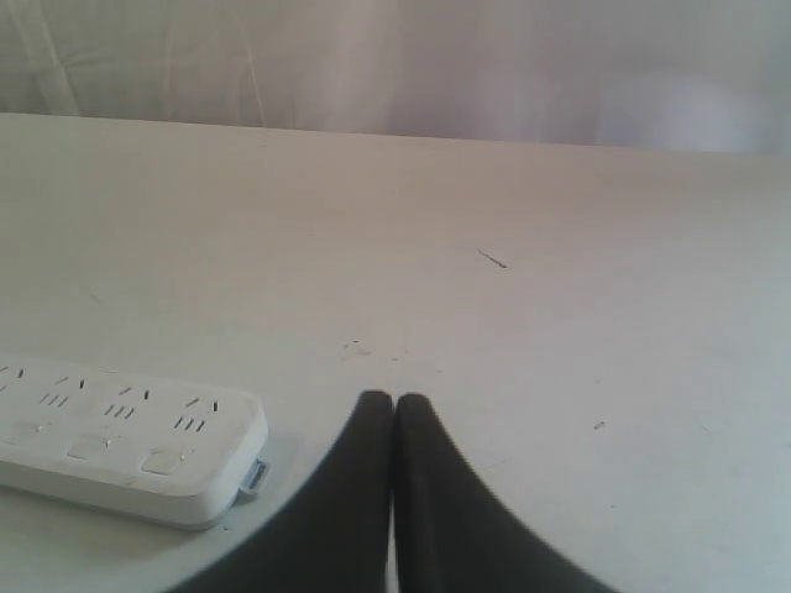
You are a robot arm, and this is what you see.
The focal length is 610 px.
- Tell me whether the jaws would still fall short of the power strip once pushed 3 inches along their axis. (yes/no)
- yes
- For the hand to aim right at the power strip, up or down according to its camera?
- down
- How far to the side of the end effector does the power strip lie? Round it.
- left: 4 inches
